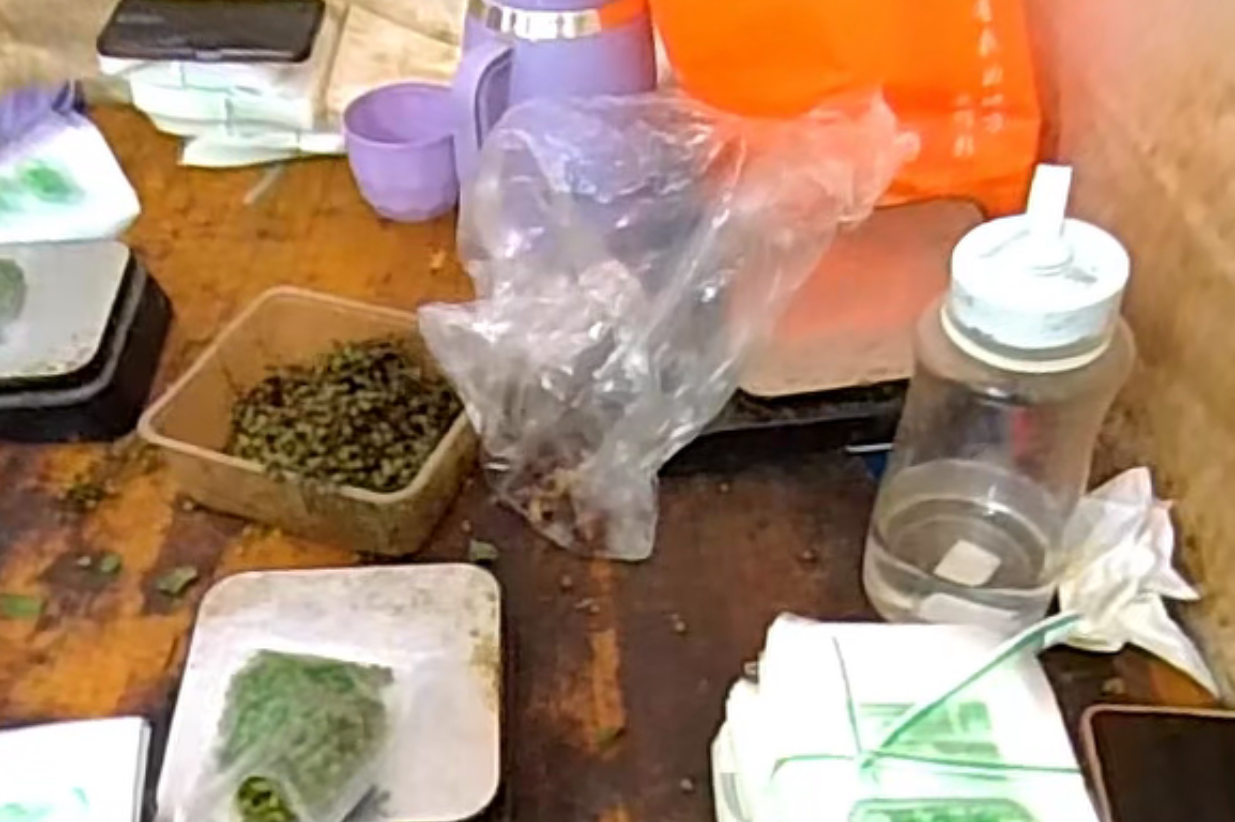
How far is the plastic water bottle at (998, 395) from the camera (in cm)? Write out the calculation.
Edges: (1068, 166), (914, 622)
Physical size ~ 22.1 cm
Size in the image = sqrt((1068 - 914)**2 + (622 - 166)**2) = 481 px
Focal length ~ 1210 px
Distance from the camera = focal length * physical size / size in the image = 1210 * 22.1 / 481 = 55.6 cm
